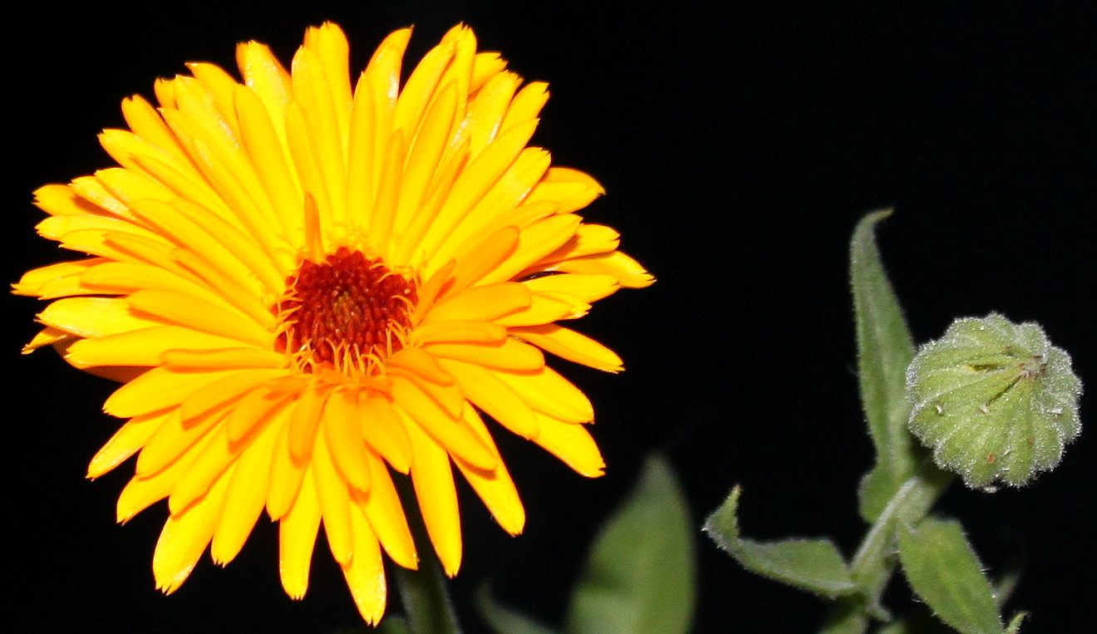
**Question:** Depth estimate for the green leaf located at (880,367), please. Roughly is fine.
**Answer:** 21 cm.

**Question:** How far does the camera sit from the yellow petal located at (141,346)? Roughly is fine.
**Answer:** 19 cm.

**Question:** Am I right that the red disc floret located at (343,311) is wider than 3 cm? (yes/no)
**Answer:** No.

